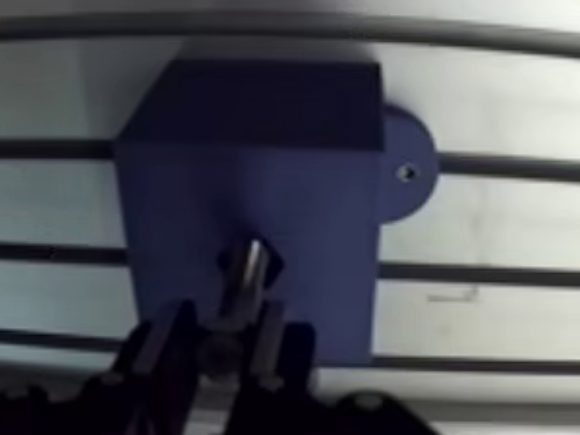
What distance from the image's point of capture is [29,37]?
0.850 feet

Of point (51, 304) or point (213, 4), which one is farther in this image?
point (51, 304)

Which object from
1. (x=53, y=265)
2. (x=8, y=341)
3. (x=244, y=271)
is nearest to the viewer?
(x=244, y=271)

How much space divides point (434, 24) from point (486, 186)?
6.6 centimetres

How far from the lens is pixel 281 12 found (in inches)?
9.80

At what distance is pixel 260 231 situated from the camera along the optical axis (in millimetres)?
209

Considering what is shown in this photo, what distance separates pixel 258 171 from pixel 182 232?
3.0 centimetres

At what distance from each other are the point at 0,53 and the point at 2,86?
1.3 cm

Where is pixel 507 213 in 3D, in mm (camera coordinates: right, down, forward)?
(84, -2, 278)

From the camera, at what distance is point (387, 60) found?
0.824 feet

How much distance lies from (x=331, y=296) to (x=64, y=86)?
13.1 centimetres

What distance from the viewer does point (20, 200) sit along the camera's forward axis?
0.296 meters

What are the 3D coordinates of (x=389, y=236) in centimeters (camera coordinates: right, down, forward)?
(3.9, 0.8, 28.8)

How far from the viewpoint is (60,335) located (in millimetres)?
340

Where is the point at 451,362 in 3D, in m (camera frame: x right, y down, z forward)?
(0.073, 0.066, 0.327)

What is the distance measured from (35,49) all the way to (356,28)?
118 mm

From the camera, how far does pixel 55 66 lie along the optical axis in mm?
263

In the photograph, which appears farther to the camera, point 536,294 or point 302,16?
point 536,294

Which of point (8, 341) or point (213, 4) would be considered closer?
point (213, 4)

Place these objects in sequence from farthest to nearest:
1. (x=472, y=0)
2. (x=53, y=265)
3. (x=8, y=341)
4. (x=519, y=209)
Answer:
(x=8, y=341), (x=53, y=265), (x=519, y=209), (x=472, y=0)

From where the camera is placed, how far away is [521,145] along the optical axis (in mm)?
261

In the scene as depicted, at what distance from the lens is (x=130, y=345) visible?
6.29 inches

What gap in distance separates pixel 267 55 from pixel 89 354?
170 millimetres
